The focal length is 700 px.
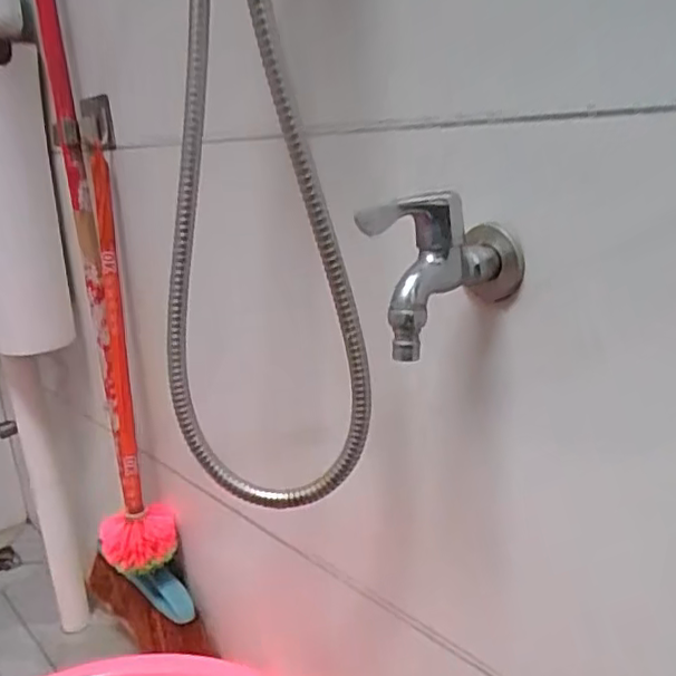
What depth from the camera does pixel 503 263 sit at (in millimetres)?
426

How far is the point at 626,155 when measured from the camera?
35.0cm

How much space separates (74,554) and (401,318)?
1.062m

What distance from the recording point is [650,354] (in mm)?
380

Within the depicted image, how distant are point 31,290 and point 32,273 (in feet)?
0.101

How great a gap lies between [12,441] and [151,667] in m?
0.714

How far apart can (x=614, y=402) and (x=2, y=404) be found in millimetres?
1216

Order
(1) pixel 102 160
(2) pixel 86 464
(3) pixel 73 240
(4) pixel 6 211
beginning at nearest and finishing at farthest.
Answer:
(1) pixel 102 160 → (3) pixel 73 240 → (4) pixel 6 211 → (2) pixel 86 464

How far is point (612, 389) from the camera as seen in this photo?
0.404 meters

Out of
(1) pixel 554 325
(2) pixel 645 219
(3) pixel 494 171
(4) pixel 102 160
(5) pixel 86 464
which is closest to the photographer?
(2) pixel 645 219

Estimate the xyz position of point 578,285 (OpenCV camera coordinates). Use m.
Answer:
(0.135, -0.030, 0.392)

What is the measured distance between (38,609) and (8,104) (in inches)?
33.96

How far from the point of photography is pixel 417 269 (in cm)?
39.0

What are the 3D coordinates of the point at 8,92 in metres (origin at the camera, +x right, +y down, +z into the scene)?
(-0.420, -0.314, 0.888)

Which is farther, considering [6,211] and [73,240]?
[6,211]

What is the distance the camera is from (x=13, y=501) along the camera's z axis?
1462 millimetres

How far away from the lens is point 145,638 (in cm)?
93.9

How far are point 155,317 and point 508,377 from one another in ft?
2.257

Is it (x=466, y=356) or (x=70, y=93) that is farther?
(x=70, y=93)

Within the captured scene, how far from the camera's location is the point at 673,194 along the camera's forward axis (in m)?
0.341

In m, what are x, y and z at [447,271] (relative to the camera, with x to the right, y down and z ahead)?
(0.062, -0.038, 0.396)

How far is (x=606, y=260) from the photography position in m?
0.377

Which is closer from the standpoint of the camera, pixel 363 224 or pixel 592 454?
pixel 363 224
